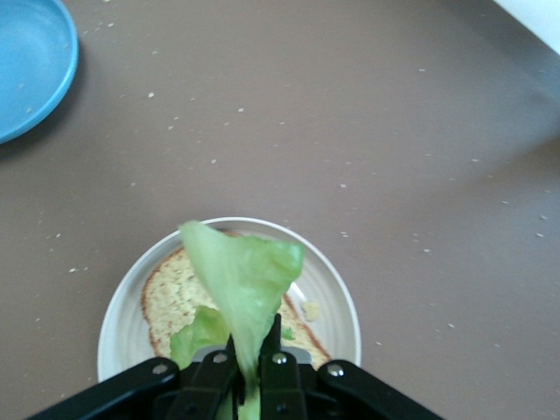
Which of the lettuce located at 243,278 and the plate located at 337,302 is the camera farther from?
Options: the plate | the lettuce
the plate
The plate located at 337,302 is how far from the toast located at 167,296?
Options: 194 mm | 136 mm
136 mm
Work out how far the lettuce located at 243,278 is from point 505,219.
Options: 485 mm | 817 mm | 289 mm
289 mm
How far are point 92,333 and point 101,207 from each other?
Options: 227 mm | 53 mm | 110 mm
110 mm
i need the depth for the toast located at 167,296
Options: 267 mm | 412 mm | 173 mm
267 mm
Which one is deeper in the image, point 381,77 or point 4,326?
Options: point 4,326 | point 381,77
point 381,77
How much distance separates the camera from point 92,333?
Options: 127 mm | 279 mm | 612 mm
279 mm
